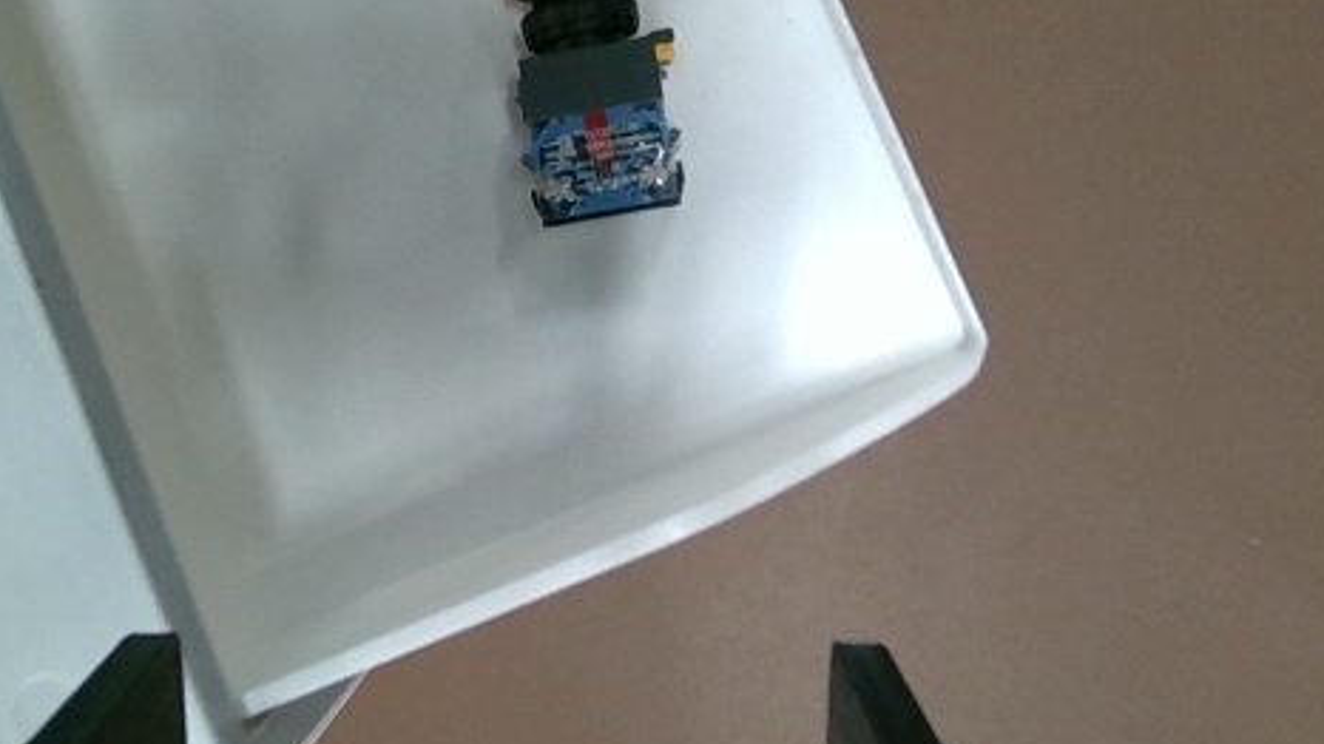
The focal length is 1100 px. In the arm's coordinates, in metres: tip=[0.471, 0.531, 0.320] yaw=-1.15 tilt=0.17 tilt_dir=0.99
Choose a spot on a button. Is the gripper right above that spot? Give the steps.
Button: at (589, 86)
Where the gripper would land: (564, 565)
Error right in the image ≈ 0.005 m
Error up in the image ≈ 0.104 m
Image right, in the arm's axes = (cos(yaw), sin(yaw)) = (cos(-1.15), sin(-1.15)) = (0.408, -0.913)
Image up, in the arm's axes = (-sin(yaw), cos(yaw)) = (0.913, 0.408)
Move = error right · image right + error up · image up = 0.005 · (0.408, -0.913) + 0.104 · (0.913, 0.408) = (0.097, 0.038) m
Goal = tip + move = (0.471, 0.531) + (0.097, 0.038) = (0.568, 0.569) m
Distance to move = √(0.097² + 0.038²) = 0.104 m
Lined up (within 0.02 m)? 0.104 ≥ 0.02, so no
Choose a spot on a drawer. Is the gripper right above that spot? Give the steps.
Drawer: at (18, 151)
Where the gripper would land: (564, 565)
Error right in the image ≈ -0.112 m
Error up in the image ≈ 0.087 m
Image right, in the arm's axes = (cos(yaw), sin(yaw)) = (cos(-1.15), sin(-1.15)) = (0.408, -0.913)
Image up, in the arm's axes = (-sin(yaw), cos(yaw)) = (0.913, 0.408)
Move = error right · image right + error up · image up = -0.112 · (0.408, -0.913) + 0.087 · (0.913, 0.408) = (0.034, 0.138) m
Goal = tip + move = (0.471, 0.531) + (0.034, 0.138) = (0.505, 0.669) m
Distance to move = √(0.034² + 0.138²) = 0.142 m
Lined up (within 0.02 m)? 0.142 ≥ 0.02, so no
